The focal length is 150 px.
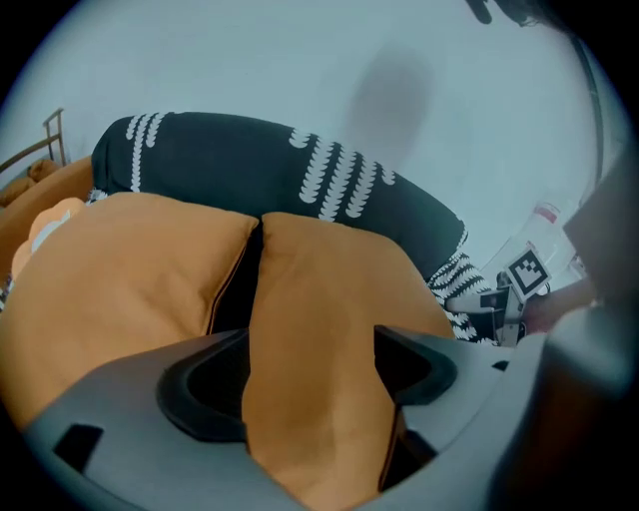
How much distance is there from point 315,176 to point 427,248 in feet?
1.542

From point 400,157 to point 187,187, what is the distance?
63.0 cm

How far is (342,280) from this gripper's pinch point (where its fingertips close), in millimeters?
98

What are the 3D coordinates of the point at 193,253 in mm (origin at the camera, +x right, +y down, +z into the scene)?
(-161, -6, 168)

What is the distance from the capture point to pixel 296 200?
0.377 meters

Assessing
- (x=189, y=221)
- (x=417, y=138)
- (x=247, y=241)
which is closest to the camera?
(x=189, y=221)

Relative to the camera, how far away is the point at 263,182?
348 millimetres

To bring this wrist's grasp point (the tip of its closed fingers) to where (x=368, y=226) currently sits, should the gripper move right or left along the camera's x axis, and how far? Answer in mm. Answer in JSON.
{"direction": "right", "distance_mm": 152}

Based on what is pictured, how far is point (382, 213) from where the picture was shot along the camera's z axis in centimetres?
41.0

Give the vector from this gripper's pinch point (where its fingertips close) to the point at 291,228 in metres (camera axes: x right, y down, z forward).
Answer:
(-0.050, -0.106, 0.155)

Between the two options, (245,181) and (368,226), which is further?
(368,226)

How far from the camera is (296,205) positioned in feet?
1.259

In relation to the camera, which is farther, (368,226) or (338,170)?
(368,226)

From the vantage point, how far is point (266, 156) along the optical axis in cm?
32.0

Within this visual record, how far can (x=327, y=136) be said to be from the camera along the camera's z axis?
34.3cm

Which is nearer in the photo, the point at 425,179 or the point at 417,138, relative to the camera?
the point at 417,138

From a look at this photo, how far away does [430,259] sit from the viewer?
0.508 meters

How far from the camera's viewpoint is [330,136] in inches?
13.53

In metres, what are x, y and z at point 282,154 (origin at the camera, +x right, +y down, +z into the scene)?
(-0.079, -0.253, 0.322)

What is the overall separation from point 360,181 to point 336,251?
0.250 m

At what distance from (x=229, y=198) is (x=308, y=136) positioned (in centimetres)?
26.1

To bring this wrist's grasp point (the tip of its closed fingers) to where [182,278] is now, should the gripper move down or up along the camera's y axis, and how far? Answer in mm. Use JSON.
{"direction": "up", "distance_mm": 28}

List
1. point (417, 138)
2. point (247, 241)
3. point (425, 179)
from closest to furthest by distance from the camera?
point (247, 241), point (417, 138), point (425, 179)

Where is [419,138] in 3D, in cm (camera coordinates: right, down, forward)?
(31.4, -35.6, 32.4)

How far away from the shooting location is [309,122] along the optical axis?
31.9 cm

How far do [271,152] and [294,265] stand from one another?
0.303 m

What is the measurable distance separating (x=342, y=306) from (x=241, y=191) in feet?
1.219
